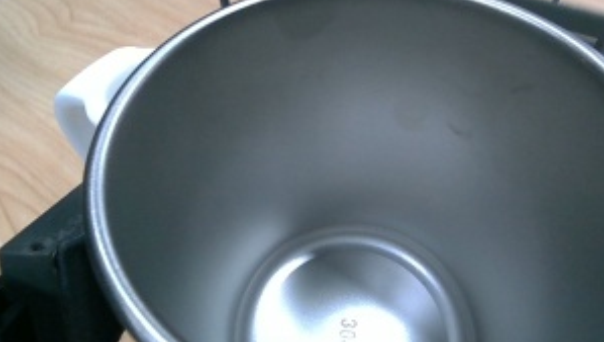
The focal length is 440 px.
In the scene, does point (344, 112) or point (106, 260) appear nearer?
point (106, 260)

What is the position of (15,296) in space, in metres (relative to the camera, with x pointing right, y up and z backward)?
(-0.043, -0.019, -0.068)

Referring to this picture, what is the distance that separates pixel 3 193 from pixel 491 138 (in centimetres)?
25.2

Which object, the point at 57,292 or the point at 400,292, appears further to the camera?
the point at 400,292

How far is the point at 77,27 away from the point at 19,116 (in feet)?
0.317

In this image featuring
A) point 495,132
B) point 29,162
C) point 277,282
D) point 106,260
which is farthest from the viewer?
point 29,162

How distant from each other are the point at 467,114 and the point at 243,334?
0.240 feet

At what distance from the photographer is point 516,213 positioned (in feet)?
0.311

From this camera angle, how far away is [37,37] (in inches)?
13.21

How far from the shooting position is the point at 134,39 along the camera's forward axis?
0.323 meters

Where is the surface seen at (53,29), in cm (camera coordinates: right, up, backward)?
(-19.2, 11.0, -34.0)

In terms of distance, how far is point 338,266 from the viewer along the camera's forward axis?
0.122 meters

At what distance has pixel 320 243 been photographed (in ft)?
0.415

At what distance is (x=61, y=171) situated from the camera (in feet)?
0.819

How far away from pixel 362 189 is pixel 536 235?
46 millimetres

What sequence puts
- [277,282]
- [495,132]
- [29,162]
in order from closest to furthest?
[495,132] → [277,282] → [29,162]

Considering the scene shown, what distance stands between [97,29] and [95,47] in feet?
0.081

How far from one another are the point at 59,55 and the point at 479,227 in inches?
12.57

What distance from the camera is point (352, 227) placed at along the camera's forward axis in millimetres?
128

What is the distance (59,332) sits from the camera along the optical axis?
0.228 ft

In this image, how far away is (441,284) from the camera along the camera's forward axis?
113 mm

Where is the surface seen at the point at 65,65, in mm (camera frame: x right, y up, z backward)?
(-165, 74, -309)
